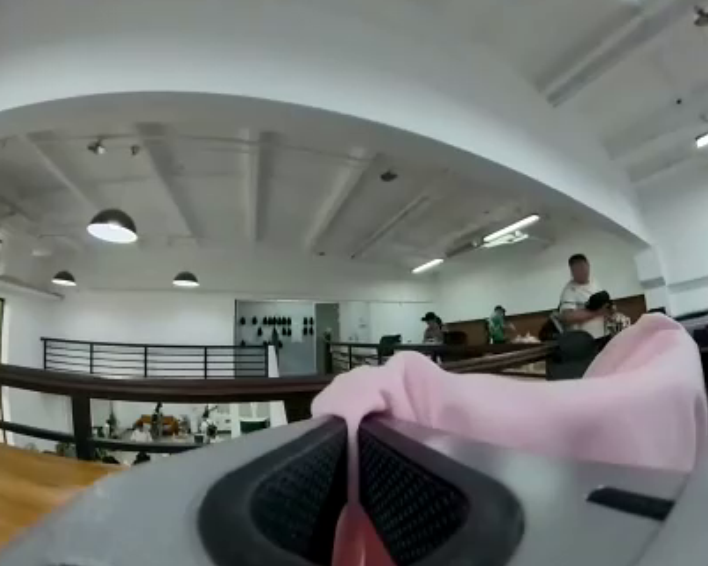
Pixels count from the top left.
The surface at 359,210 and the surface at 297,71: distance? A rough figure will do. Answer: approximately 4.3 m
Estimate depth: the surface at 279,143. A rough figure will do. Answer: approximately 3.4 m
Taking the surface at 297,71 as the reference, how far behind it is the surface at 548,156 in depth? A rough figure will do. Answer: approximately 0.8 m
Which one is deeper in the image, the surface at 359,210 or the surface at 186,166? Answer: the surface at 359,210
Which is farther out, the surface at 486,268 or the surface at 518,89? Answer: the surface at 486,268
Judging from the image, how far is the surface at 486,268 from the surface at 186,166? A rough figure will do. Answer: approximately 6.8 m
